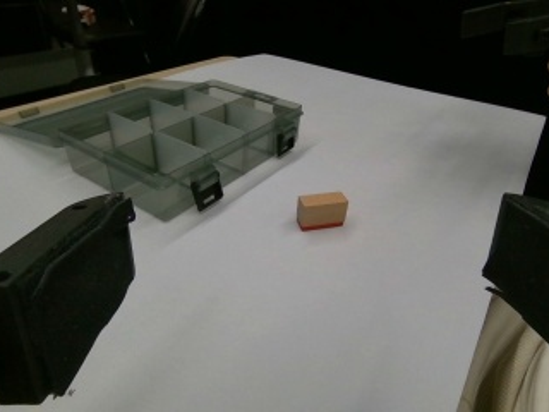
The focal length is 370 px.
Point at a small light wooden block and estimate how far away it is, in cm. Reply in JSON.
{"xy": [323, 206], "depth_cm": 28.1}
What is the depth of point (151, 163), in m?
0.328
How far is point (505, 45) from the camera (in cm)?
28.7
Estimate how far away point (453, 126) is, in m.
0.503
